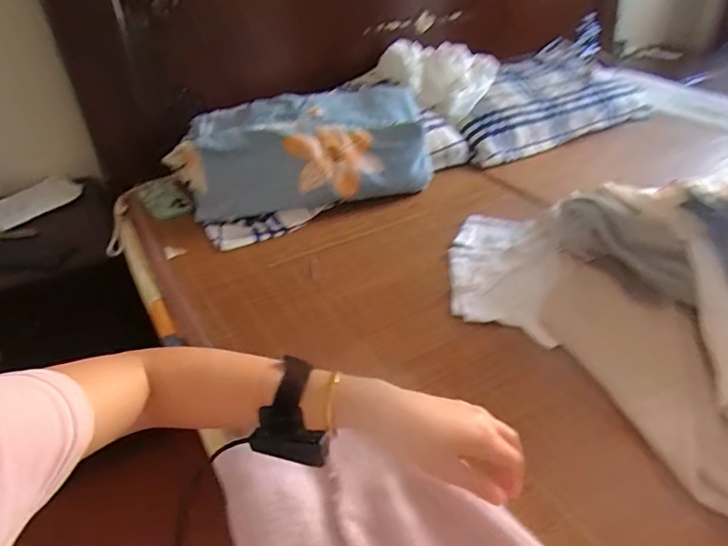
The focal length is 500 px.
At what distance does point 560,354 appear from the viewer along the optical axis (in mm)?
688

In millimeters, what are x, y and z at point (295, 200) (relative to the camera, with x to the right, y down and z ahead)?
(-133, -142, 977)

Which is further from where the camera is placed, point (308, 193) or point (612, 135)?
point (612, 135)

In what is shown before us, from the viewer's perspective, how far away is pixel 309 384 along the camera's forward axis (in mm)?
410

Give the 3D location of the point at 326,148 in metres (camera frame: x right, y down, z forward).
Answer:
(-0.072, -0.242, 0.973)

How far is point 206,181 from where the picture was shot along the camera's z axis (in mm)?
977

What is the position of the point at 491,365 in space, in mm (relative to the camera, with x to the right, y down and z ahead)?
(170, 124, 670)

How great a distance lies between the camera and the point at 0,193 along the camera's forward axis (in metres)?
1.049

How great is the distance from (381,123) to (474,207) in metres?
0.264

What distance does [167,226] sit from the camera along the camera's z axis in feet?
3.209

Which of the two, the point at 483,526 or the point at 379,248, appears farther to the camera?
the point at 379,248

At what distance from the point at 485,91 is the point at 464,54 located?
0.418 feet

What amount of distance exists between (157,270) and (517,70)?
1.067 metres

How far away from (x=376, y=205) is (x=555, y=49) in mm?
941

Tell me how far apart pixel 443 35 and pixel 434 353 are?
102.7cm

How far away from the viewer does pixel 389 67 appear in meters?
1.210

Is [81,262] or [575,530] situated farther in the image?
[81,262]

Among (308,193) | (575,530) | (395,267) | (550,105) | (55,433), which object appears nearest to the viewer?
(55,433)

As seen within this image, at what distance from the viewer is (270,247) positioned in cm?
92.9

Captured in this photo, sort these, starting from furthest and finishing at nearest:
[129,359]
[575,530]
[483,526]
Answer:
[575,530] → [483,526] → [129,359]

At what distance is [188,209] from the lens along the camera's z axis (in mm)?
1017

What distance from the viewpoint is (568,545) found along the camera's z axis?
0.492m

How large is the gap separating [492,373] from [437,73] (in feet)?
2.741
